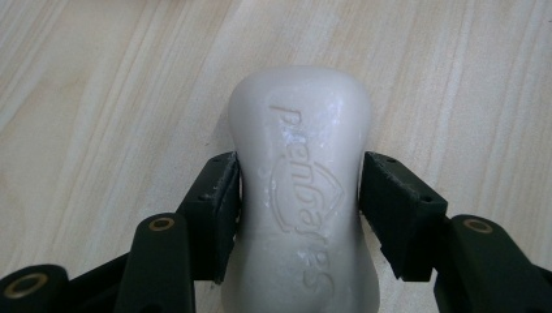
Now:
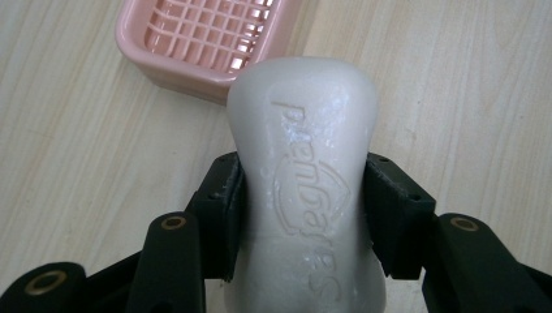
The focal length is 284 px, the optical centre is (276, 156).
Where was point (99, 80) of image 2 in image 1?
out of view
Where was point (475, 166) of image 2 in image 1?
[490, 77]
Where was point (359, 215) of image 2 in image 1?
on the gripper
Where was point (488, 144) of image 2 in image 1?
[508, 50]
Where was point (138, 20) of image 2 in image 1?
out of view
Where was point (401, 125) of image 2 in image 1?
[394, 24]
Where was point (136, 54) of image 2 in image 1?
out of view
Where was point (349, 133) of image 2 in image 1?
moved
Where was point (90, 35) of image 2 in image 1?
out of view
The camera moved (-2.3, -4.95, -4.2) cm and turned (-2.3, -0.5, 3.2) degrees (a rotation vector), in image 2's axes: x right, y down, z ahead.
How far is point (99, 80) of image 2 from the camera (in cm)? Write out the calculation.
Match in image 1: out of view, so can't triangulate
Depth ~ 18.0 cm
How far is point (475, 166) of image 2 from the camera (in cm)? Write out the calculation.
Match in image 1: (490, 77)
Lens distortion: small
Without the rotation = (490, 77) rotated by (2.3, 0.5, -3.2) degrees = (492, 52)
Shift in y = 52 - 166 = -114 px
Pixels from centre = 52 - 156 = -104 px
Depth = (focal length * move down - pixels from centre * move ahead) / shift = (284 * (-4.95) - (-104) * (-4.2)) / (-114) = (-1405.8 - 436.8) / (-114) = -1842.6 / (-114) = 16.2 cm
